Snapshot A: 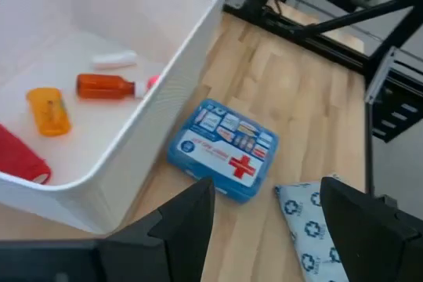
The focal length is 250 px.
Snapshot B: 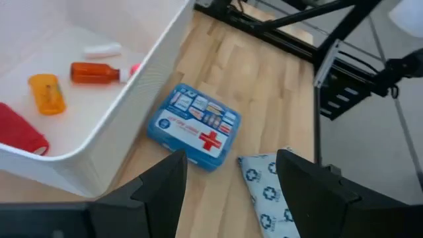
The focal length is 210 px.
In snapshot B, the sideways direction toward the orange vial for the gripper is left.
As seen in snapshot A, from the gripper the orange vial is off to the left.
